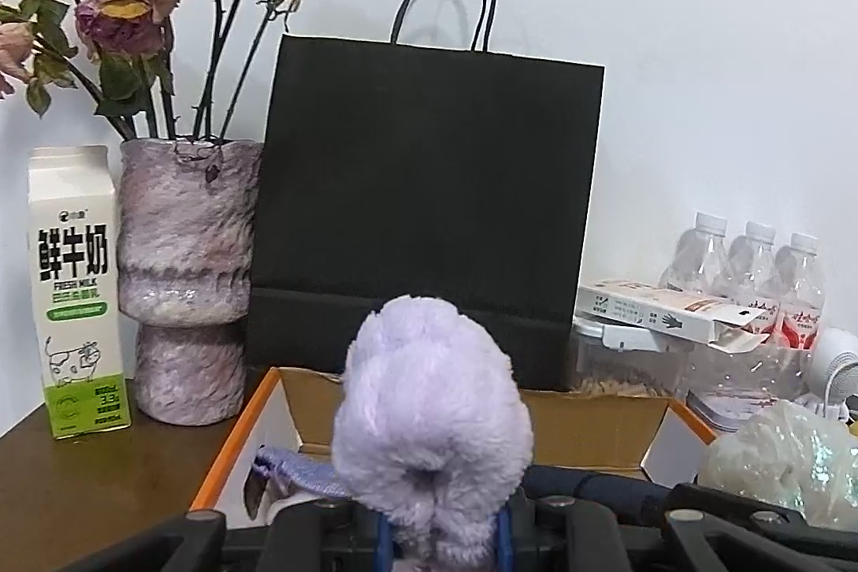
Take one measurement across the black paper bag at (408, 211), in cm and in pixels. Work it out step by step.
Actual size ~ 25.0 cm
Endpoints: (258, 199), (584, 227)
Size in pixels = sqrt((584 - 258)**2 + (227 - 199)**2) = 327 px
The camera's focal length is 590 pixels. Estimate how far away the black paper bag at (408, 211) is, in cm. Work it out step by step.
Depth = focal length * actual size / size in pixels = 590 * 25.0 / 327 = 45.1 cm
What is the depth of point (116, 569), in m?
0.074
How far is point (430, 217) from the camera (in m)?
0.437
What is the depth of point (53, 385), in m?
0.397
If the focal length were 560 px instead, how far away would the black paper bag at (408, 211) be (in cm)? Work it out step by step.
Depth = focal length * actual size / size in pixels = 560 * 25.0 / 327 = 42.8 cm
